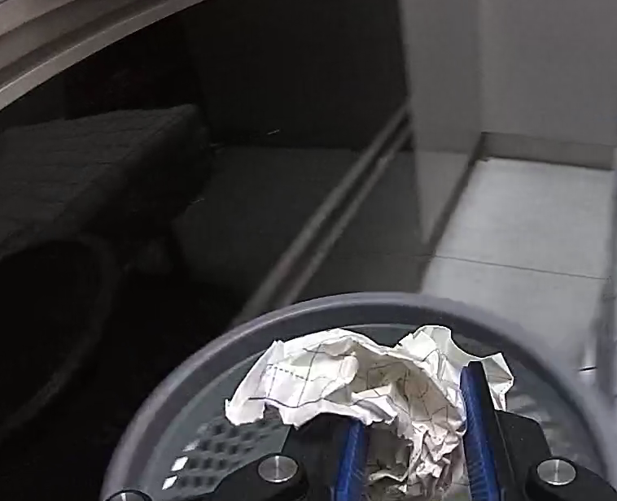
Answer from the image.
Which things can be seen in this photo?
Crumpled paper, a grey bin, gripper fingers, a dark glossy panel, a tiled floor
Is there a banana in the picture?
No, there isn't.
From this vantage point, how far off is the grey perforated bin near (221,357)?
29.8cm
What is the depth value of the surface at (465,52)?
94.1cm
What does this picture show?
A gripper with two blue-lined fingers holds a crumpled piece of paper over a round grey bin with holes in its side, next to a dark glossy surface and a pale tiled floor.
